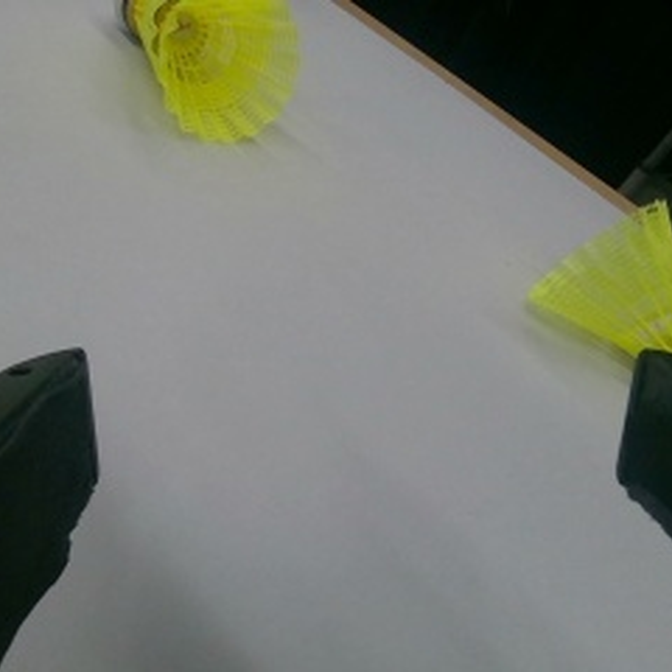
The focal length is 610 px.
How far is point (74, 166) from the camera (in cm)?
22.0
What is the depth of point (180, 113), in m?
0.260
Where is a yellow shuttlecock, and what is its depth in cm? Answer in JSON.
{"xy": [219, 43], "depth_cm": 28.0}
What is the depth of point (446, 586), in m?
0.158
